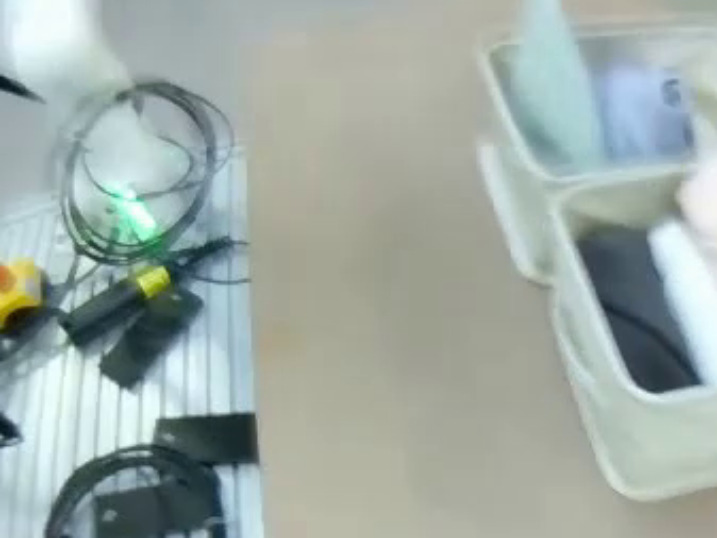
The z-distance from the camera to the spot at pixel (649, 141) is 63.3 centimetres.
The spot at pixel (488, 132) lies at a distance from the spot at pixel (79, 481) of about 61.2 centimetres.
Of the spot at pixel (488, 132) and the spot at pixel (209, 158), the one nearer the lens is the spot at pixel (488, 132).
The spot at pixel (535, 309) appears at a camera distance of 69.6 centimetres.
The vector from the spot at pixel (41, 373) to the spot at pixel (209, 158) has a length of 37.4 centimetres.
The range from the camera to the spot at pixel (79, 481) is 82.1 centimetres.
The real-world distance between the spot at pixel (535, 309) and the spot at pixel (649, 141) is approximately 18.6 centimetres.
